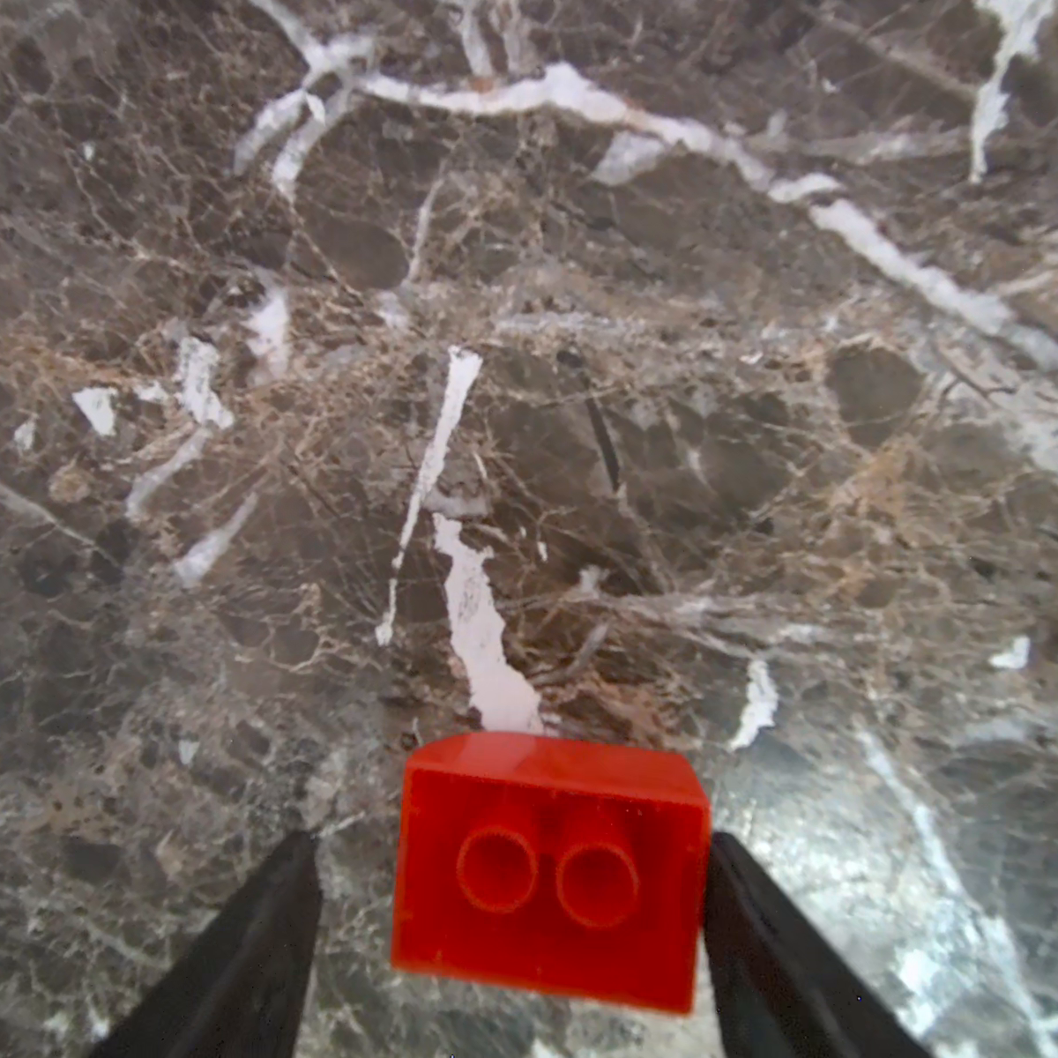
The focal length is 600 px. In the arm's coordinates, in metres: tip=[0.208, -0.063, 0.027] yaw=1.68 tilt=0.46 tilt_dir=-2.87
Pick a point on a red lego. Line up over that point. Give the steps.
Red lego: pixel (551, 871)
Where the gripper would land: (500, 872)
Offset right in the image: about 0.008 m
Offset up in the image: about 0.001 m
Image right, in the arm's axes = (cos(yaw), sin(yaw)) = (cos(1.68), sin(1.68)) = (-0.109, 0.994)
Image up, in the arm's axes = (-sin(yaw), cos(yaw)) = (-0.994, -0.109)
Move = offset right * image right + offset up * image up = 0.008 * (-0.109, 0.994) + 0.001 * (-0.994, -0.109) = (-0.002, 0.008) m
New position = tip + move = (0.208, -0.063) + (-0.002, 0.008) = (0.206, -0.055) m
Distance to move = sqrt((-0.002)^2 + 0.008^2) = 0.008 m
Lined up before moving (within 0.02 m)? 0.008 < 0.02, so yes
